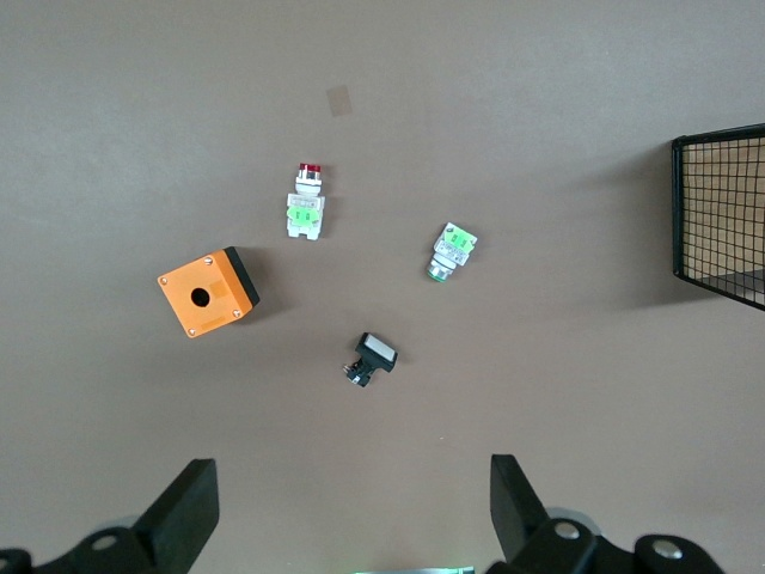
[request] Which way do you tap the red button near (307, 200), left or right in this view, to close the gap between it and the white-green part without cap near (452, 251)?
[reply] right
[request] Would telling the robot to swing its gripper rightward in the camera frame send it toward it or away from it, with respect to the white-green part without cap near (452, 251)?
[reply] toward it
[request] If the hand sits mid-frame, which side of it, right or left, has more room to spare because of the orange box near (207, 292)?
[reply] right
